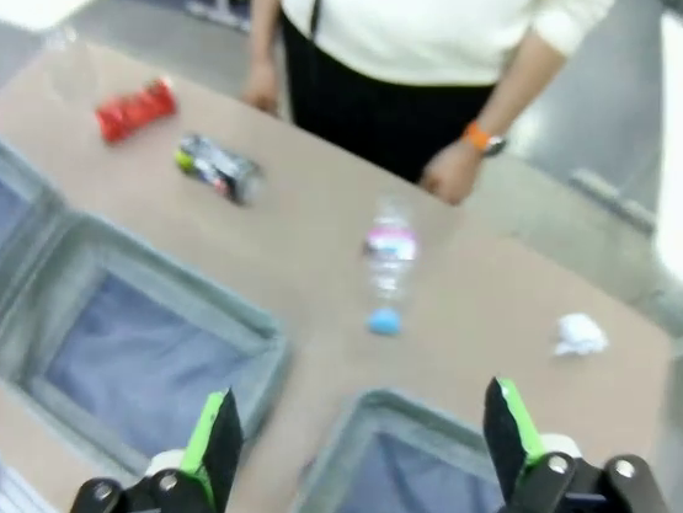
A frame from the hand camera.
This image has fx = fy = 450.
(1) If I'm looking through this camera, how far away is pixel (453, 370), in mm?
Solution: Approx. 492 mm
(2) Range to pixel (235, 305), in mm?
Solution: Approx. 443 mm
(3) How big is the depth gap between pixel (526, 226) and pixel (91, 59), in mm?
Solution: Approx. 1080 mm
